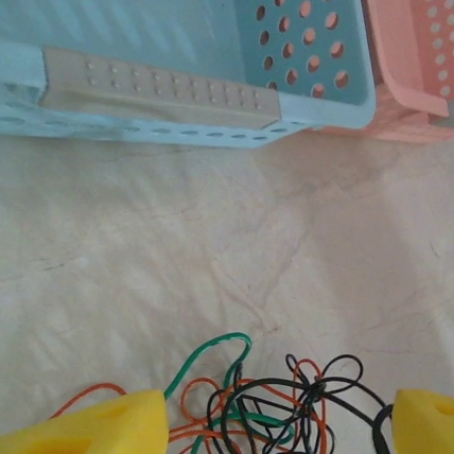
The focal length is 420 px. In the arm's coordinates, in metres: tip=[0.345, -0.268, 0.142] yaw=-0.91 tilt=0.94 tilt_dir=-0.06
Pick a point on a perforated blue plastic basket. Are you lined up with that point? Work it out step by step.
Perforated blue plastic basket: at (241, 72)
Going straight down, the gripper lands at: (94, 376)
Gap right in the image ≈ 0.067 m
Gap up in the image ≈ 0.172 m
Image right, in the arm's axes = (cos(yaw), sin(yaw)) = (cos(-0.91), sin(-0.91)) = (0.614, -0.790)
Image up, in the arm's axes = (-sin(yaw), cos(yaw)) = (0.790, 0.614)
Move = gap right × image right + gap up × image up = 0.067 × (0.614, -0.790) + 0.172 × (0.790, 0.614) = (0.177, 0.053) m
Target = tip + move = (0.345, -0.268) + (0.177, 0.053) = (0.522, -0.215) m
Length of the move = √(0.177² + 0.053²) = 0.185 m
Lined up (within 0.02 m)? 0.185 ≥ 0.02, so no
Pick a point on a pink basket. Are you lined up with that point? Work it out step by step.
Pink basket: at (443, 51)
Going straight down, the gripper lands at: (94, 376)
Gap right in the image ≈ 0.270 m
Gap up in the image ≈ 0.270 m
Image right, in the arm's axes = (cos(yaw), sin(yaw)) = (cos(-0.91), sin(-0.91)) = (0.614, -0.790)
Image up, in the arm's axes = (-sin(yaw), cos(yaw)) = (0.790, 0.614)
Move = gap right × image right + gap up × image up = 0.270 × (0.614, -0.790) + 0.270 × (0.790, 0.614) = (0.379, -0.048) m
Target = tip + move = (0.345, -0.268) + (0.379, -0.048) = (0.724, -0.316) m
Length of the move = √(0.379² + (-0.048)²) = 0.382 m
Lined up (within 0.02 m)? 0.382 ≥ 0.02, so no
